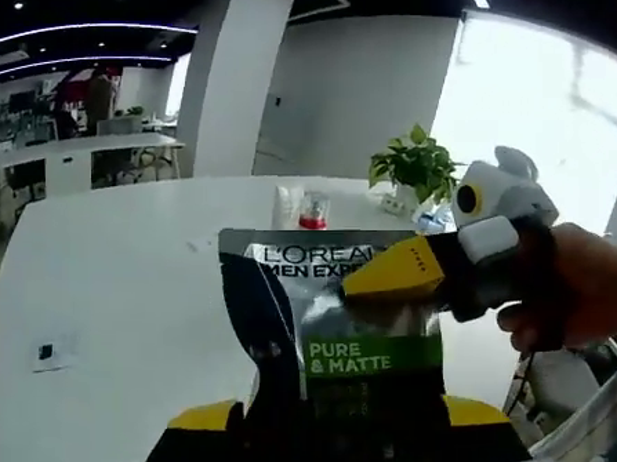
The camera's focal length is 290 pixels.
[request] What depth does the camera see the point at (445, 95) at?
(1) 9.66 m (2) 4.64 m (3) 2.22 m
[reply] 3
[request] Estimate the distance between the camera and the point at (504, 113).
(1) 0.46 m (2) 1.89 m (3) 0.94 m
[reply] 2
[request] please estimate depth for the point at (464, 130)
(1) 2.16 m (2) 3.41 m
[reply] 1
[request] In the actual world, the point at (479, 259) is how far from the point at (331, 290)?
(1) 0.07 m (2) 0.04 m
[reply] 1
